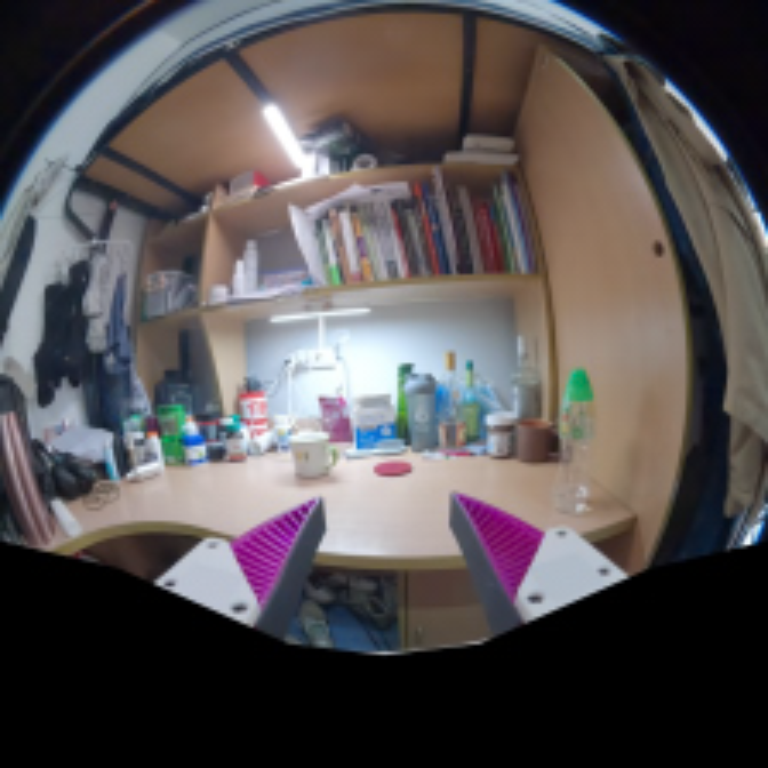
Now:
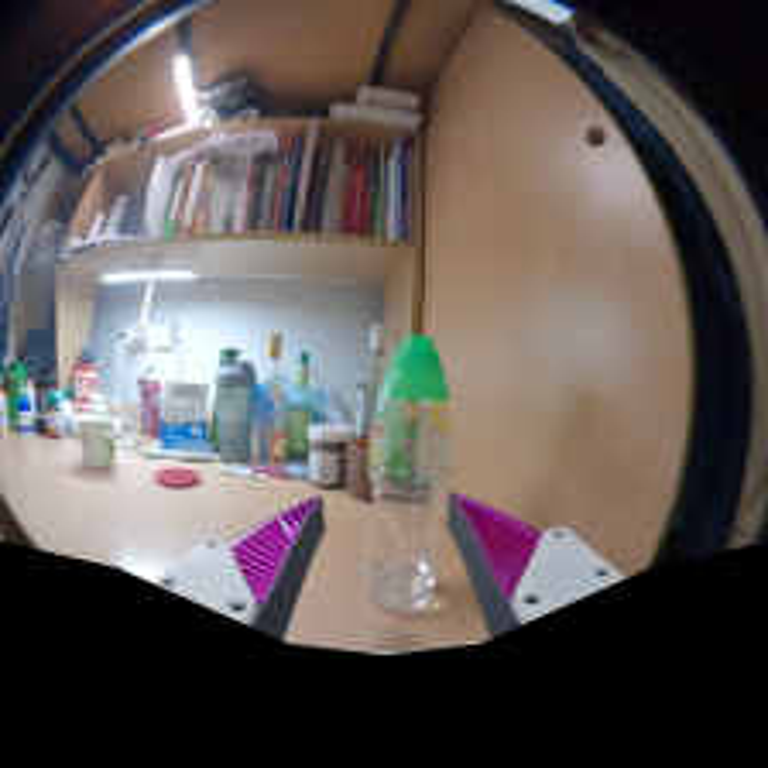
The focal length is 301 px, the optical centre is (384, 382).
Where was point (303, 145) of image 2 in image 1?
[433, 193]
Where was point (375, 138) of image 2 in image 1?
[485, 178]
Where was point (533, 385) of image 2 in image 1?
[629, 385]
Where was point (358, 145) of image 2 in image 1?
[474, 186]
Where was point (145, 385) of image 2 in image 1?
[326, 402]
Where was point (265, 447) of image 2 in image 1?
[452, 435]
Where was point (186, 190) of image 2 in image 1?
[340, 239]
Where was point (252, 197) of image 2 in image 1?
[405, 242]
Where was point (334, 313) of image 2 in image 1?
[474, 321]
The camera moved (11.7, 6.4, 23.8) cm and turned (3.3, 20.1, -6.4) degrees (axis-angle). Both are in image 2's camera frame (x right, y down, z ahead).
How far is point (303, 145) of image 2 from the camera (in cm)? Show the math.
In image 1: (433, 193)
Lens distortion: too large to triangulate
Depth ≈ 49.3 cm
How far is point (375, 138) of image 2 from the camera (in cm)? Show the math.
In image 1: (485, 178)
Lens distortion: too large to triangulate
Depth ≈ 56.3 cm
